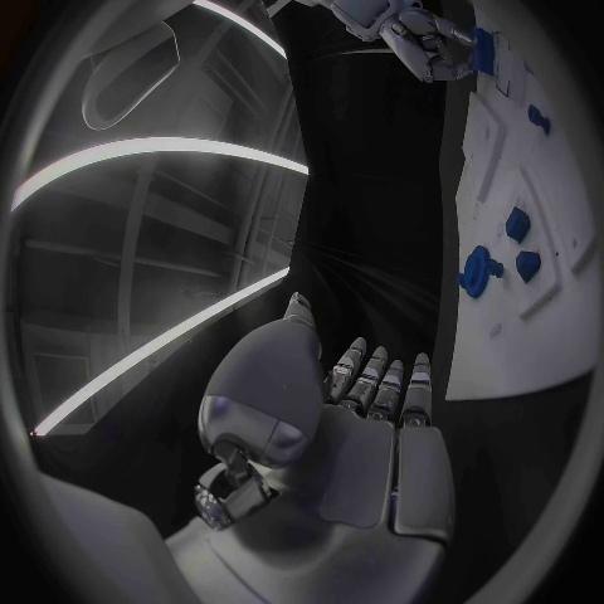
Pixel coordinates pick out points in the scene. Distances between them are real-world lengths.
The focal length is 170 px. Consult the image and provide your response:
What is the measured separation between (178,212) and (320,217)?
156.4 centimetres

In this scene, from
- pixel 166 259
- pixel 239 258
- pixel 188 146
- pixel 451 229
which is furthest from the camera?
pixel 239 258

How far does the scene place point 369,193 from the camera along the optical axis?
115.8 cm

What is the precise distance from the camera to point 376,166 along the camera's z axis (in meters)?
1.05

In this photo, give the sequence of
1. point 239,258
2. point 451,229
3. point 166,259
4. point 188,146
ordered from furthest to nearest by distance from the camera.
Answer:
point 239,258
point 166,259
point 188,146
point 451,229

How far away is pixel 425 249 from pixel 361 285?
502 millimetres

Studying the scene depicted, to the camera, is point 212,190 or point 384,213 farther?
point 212,190

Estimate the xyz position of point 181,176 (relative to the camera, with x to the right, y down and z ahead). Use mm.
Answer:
(-1407, -1156, 1460)

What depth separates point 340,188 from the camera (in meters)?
1.29

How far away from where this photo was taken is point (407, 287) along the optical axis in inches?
40.51

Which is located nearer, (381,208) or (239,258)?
(381,208)

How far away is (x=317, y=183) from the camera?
55.46 inches

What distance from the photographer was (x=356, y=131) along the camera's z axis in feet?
3.13

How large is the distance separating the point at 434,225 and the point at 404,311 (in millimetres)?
524

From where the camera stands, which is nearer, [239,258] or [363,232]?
[363,232]

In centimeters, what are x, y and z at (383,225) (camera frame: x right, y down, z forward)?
(58.1, -45.0, 112.9)

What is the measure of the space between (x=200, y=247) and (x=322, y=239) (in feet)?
5.21

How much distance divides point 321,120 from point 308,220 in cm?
70.9

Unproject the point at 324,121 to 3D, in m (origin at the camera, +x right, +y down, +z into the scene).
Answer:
(0.152, -1.108, 1.021)

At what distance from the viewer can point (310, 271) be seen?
55.90 inches

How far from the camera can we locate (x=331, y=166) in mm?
1269

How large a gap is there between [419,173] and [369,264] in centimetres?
65.6

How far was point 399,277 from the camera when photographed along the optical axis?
1.07 m
